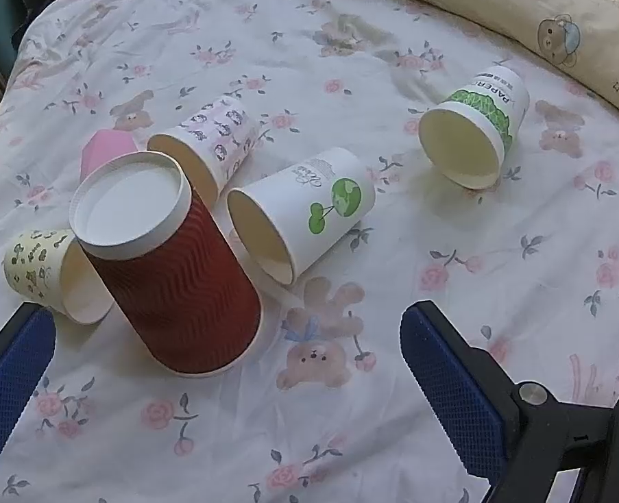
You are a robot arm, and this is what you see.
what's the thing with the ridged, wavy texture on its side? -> a ripple-wall paper cup
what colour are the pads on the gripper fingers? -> dark blue
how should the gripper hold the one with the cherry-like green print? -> gently, so it doesn't get crushed
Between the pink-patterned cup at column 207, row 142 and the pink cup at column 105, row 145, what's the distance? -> Approx. 9.5 cm
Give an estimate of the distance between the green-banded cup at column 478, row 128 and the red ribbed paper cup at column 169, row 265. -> Approx. 21.4 cm
